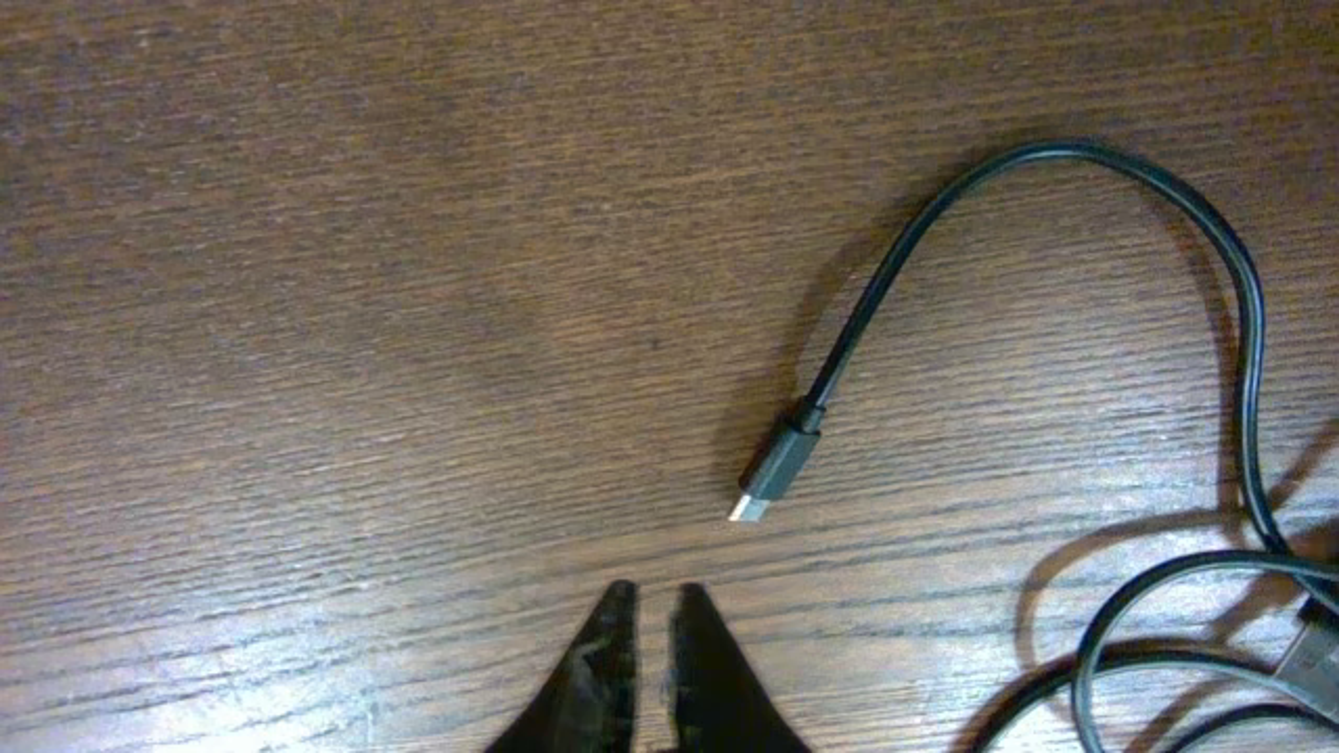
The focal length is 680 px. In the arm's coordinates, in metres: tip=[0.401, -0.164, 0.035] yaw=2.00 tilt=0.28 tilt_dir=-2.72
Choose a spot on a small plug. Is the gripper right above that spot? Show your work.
Small plug: at (779, 461)
Spot straight below the gripper: (666, 508)
Offset right in the picture ≈ 0.022 m
Offset up in the picture ≈ 0.011 m
Picture right, in the arm's axes = (cos(yaw), sin(yaw)) = (cos(2.00), sin(2.00)) = (-0.416, 0.909)
Picture up, in the arm's axes = (-sin(yaw), cos(yaw)) = (-0.909, -0.416)
Move = offset right * picture right + offset up * picture up = 0.022 * (-0.416, 0.909) + 0.011 * (-0.909, -0.416) = (-0.019, 0.015) m
Target = tip + move = (0.401, -0.164) + (-0.019, 0.015) = (0.382, -0.149) m
Length of the move = sqrt((-0.019)^2 + 0.015^2) = 0.024 m
Lined up (within 0.02 m)? 0.024 >= 0.02, so no
